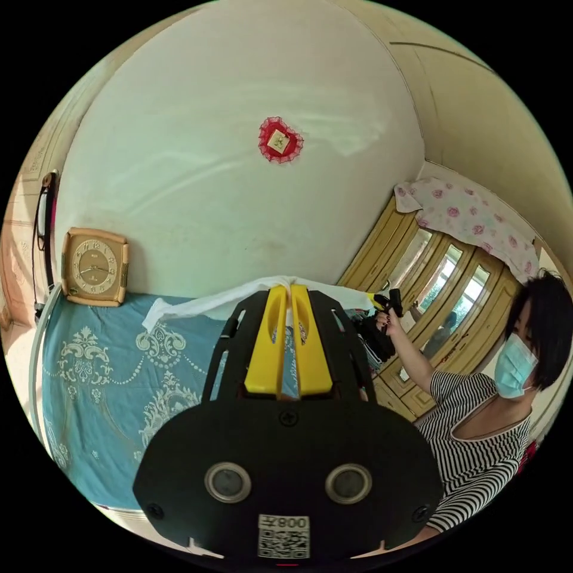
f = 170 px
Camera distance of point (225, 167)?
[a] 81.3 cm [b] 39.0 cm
[a] 81.3 cm
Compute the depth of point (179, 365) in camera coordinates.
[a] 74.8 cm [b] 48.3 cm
[a] 74.8 cm
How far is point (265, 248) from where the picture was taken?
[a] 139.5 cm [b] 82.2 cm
[a] 139.5 cm
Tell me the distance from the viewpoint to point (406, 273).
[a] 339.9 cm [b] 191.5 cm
[b] 191.5 cm
